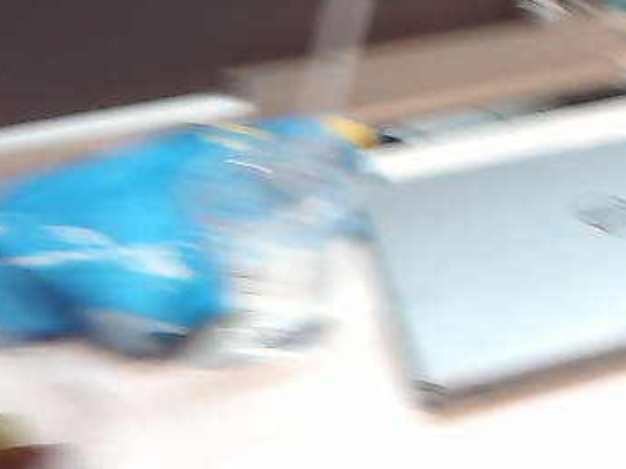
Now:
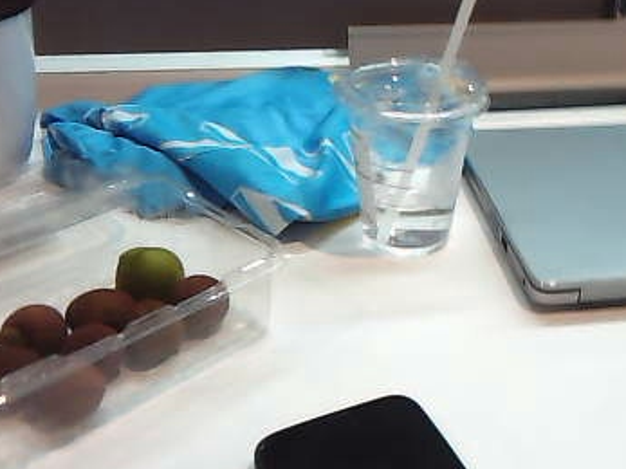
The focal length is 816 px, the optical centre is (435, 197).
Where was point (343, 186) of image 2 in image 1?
[210, 285]
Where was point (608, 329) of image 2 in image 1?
[512, 423]
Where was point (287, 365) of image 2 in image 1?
out of view
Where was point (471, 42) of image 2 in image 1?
[372, 71]
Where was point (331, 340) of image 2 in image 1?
out of view
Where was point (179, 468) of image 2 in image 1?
out of view
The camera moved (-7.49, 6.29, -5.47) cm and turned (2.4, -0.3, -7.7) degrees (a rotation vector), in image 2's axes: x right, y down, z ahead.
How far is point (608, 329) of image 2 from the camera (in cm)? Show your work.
Same point in image 1: (512, 423)
Lens distortion: small
Corrected for the turn = (512, 423) rotated by (-2.4, 0.3, 7.7) degrees = (484, 469)
Shift in y = 469 − 329 = 140 px
Pixels from centre = 469 − 197 = 272 px
Depth = (focal length × move down − pixels from centre × move ahead) / shift = (816 × 6.29 − 272 × (-5.47)) / 140 = (5132.64 − (-1487.84)) / 140 = 6620.48 / 140 = 47.3 cm
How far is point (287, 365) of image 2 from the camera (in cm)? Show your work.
Same point in image 1: out of view, so can't triangulate
Depth by eye ≈ 43.0 cm
